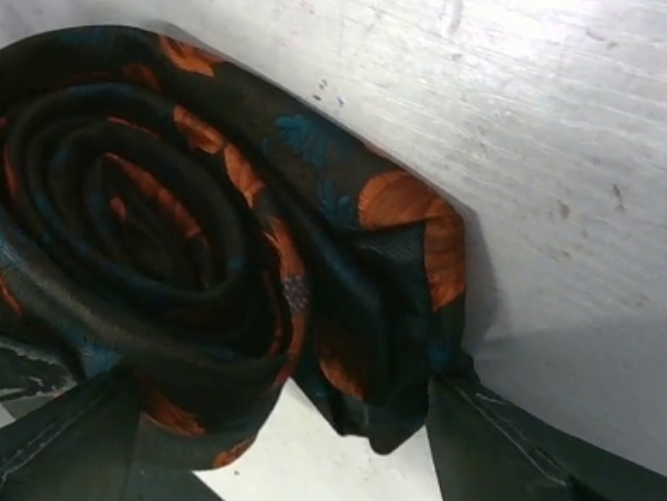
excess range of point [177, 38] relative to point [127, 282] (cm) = 3
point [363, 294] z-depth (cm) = 14
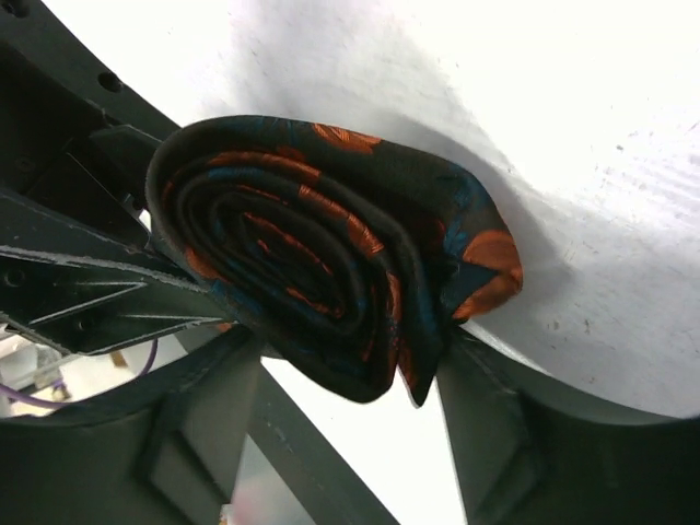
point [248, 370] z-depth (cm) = 13
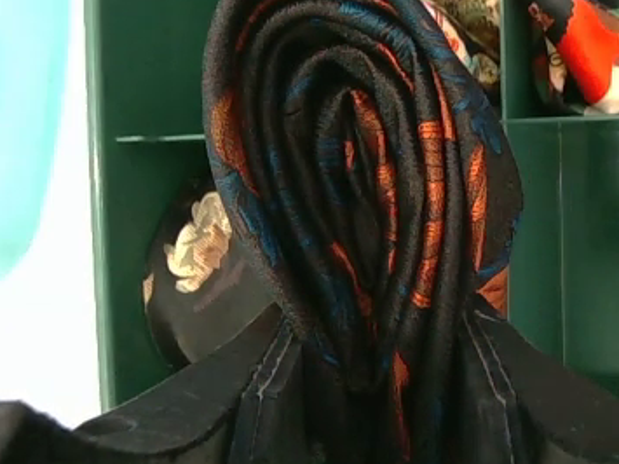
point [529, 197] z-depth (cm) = 18
